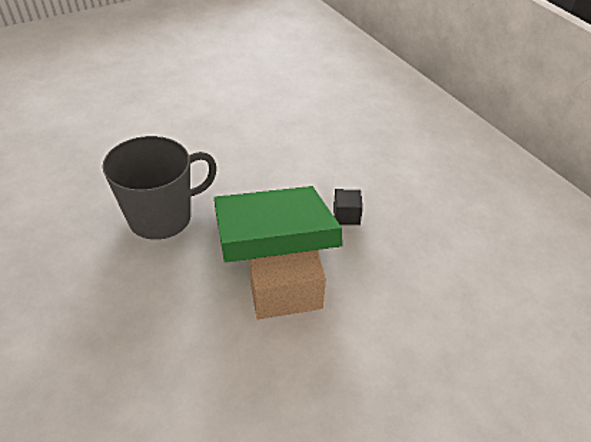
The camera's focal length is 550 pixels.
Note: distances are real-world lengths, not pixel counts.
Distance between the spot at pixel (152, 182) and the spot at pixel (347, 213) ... 262 mm
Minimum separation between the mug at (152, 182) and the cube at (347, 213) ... 159 mm
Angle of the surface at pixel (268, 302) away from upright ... 0°
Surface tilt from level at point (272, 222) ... 25°
